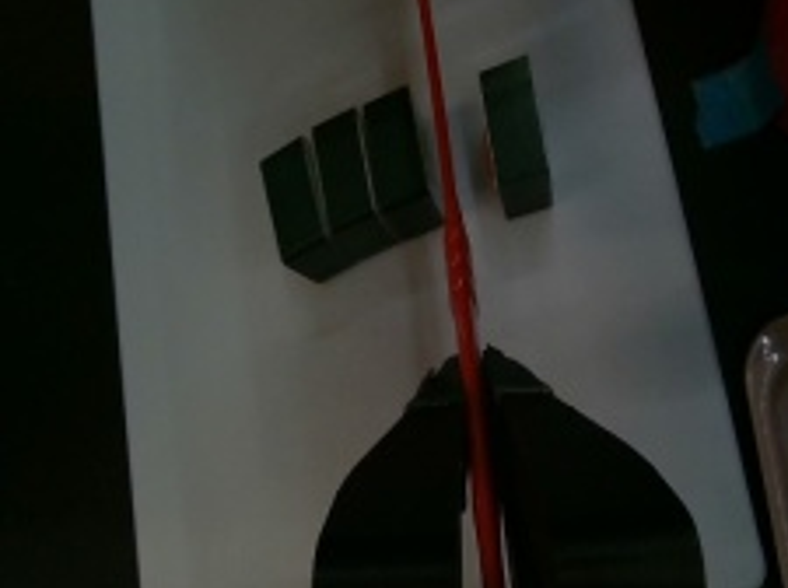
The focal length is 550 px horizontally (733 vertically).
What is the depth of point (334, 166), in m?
0.22
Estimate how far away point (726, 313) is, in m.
0.22
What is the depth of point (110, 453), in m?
0.27
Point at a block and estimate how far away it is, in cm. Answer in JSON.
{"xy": [516, 131], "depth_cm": 21.0}
